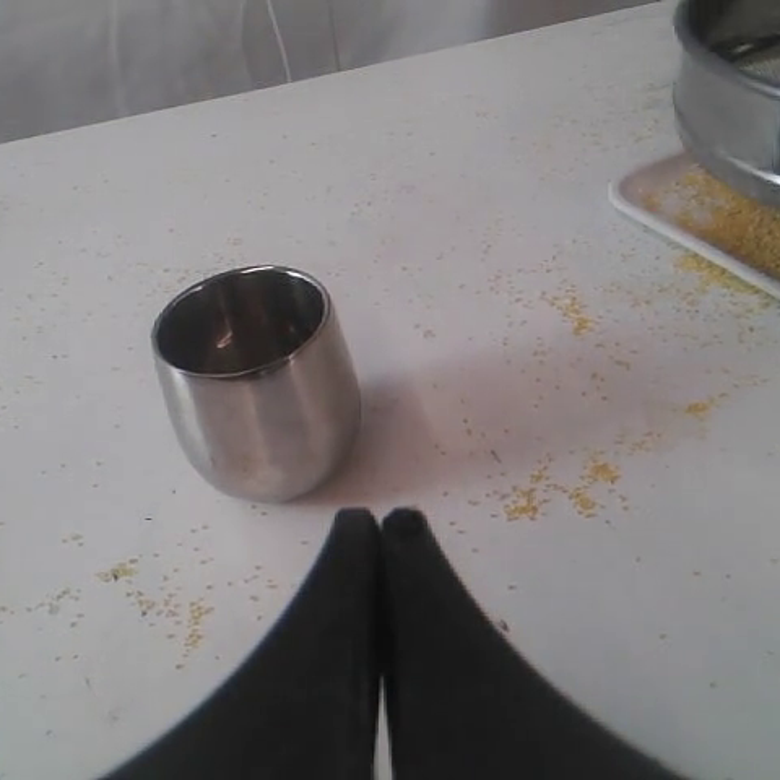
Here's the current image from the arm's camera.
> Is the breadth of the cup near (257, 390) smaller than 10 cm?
Yes.
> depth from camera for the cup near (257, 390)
Estimated at 0.27 m.
